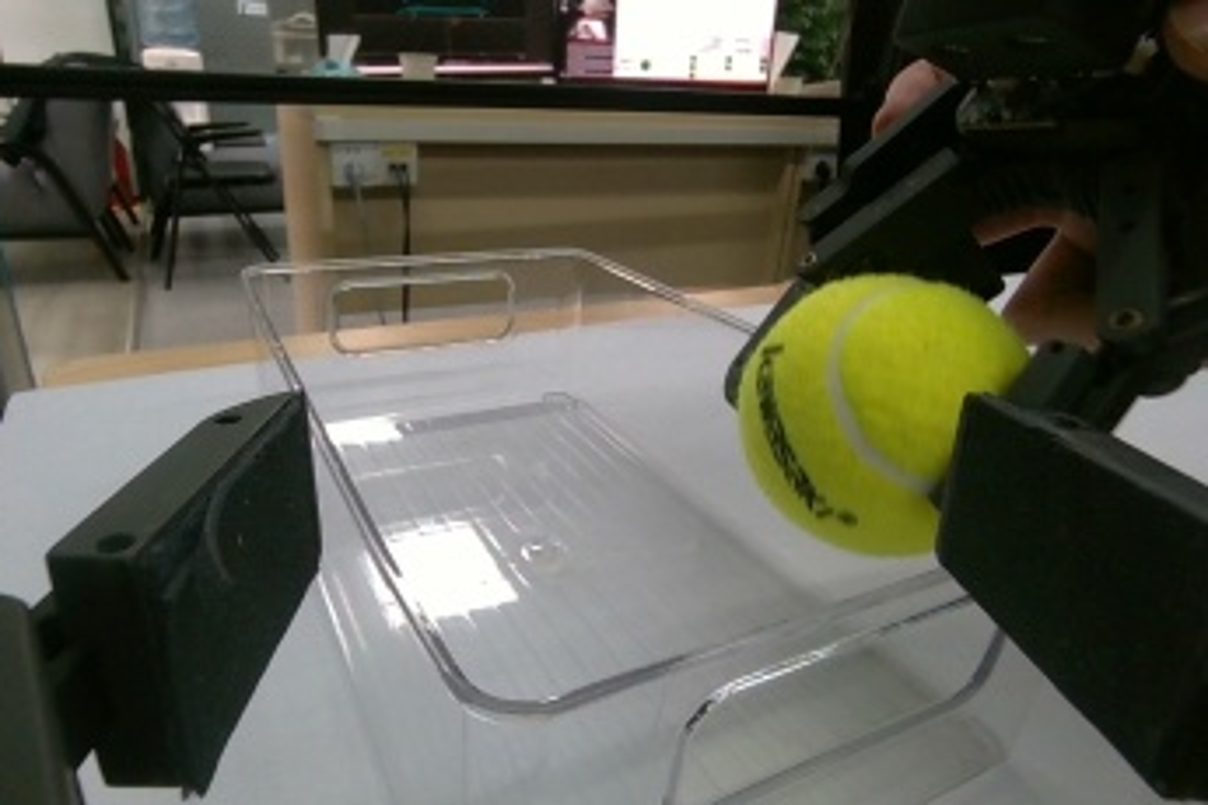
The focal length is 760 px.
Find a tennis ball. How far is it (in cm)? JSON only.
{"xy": [887, 344], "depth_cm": 15.9}
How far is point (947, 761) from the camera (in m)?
0.20
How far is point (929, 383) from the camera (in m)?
0.15
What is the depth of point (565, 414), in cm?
38.4
